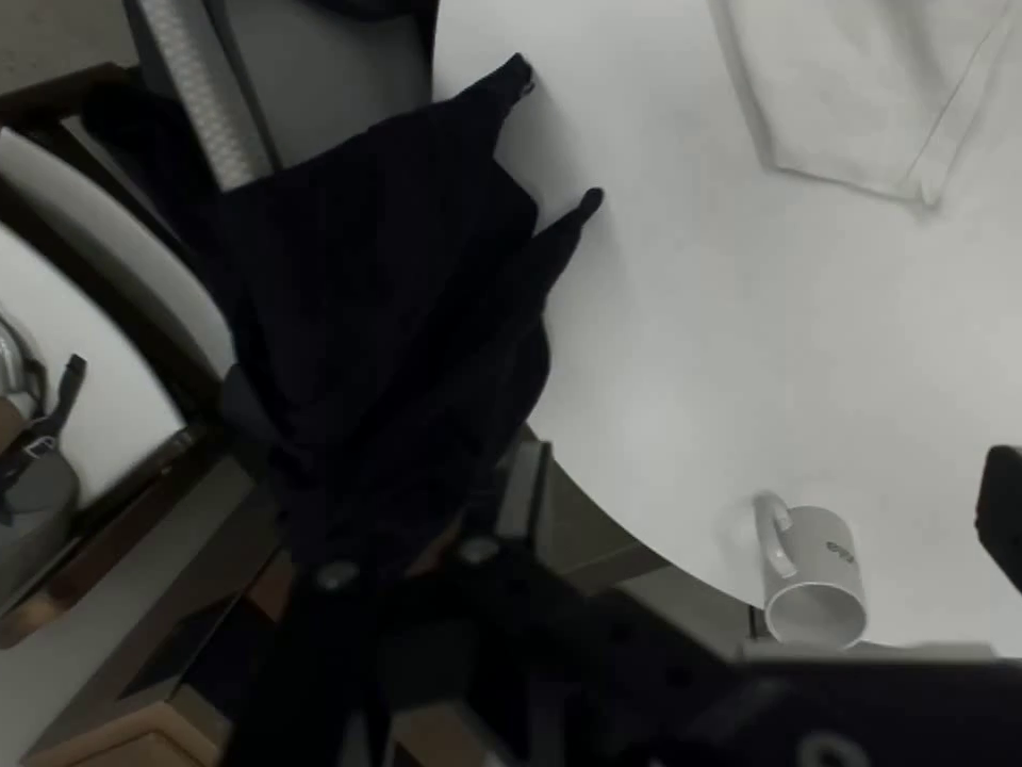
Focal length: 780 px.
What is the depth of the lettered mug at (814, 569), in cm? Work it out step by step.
Real size ≈ 7.6 cm
Endpoints: (763, 574), (858, 565)
Apparent size = √((858 − 763)² + (574 − 565)²) = 95 px
Distance from the camera = focal length × real size ÷ apparent size = 780 × 7.6 ÷ 95 = 62.4 cm
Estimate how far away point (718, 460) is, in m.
0.677
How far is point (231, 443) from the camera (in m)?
1.056
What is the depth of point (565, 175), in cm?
58.1
